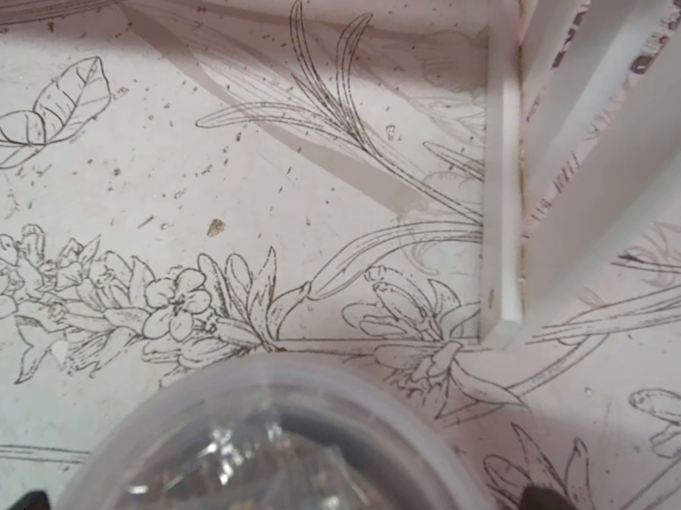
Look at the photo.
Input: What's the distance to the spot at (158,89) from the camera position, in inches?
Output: Approximately 7.6 inches
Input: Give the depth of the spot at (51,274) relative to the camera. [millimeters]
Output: Approximately 158 millimeters
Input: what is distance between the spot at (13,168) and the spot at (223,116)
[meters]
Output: Approximately 0.078 meters
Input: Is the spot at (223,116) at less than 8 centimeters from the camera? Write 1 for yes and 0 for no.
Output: 0
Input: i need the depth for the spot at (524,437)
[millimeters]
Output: Approximately 143 millimeters
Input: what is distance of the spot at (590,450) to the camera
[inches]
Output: Approximately 5.6 inches
